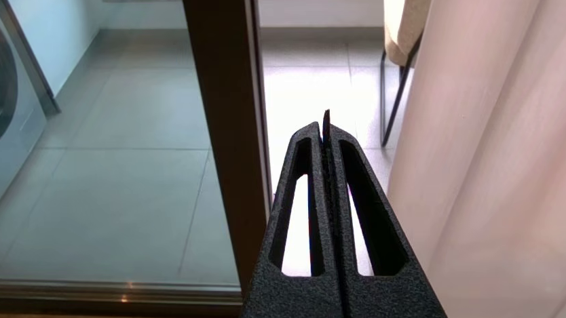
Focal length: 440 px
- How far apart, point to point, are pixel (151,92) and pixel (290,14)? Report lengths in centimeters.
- The distance is about 171 centimeters.
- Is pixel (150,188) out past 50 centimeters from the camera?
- yes
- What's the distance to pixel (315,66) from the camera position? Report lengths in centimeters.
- Approximately 206 centimeters.
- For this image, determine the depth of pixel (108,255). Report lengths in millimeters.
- I'd estimate 1131 millimeters.
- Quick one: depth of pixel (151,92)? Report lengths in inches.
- The camera is 28 inches from pixel (151,92).
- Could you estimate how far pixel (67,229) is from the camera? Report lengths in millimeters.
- 1037 millimeters or so.
